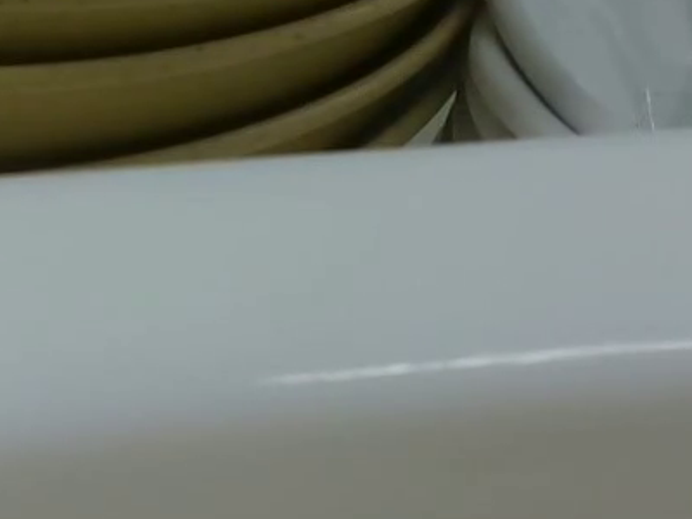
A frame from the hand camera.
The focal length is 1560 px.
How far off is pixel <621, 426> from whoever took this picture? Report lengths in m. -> 0.111 metres
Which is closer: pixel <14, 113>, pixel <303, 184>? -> Pixel <303, 184>
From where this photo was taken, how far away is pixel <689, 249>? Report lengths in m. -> 0.117 metres
